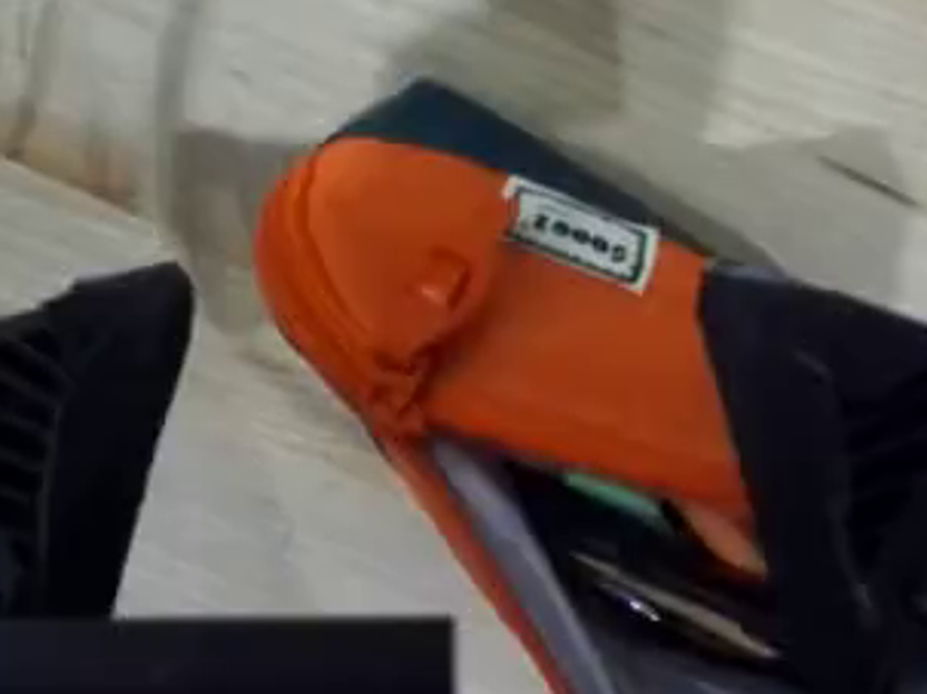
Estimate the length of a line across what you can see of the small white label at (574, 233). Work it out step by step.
True size ≈ 3.4 cm
Endpoints: (515, 211), (653, 263)
Size in the image = √((653 - 515)² + (263 - 211)²) = 147 px
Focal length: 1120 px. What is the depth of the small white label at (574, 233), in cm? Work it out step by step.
Depth = focal length × true size / size in the image = 1120 × 3.4 / 147 = 25.9 cm
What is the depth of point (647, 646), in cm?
28.3
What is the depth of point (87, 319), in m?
0.179
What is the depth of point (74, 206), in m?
0.303
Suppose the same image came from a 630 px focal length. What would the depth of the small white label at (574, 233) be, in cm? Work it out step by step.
Depth = focal length × true size / size in the image = 630 × 3.4 / 147 = 14.6 cm
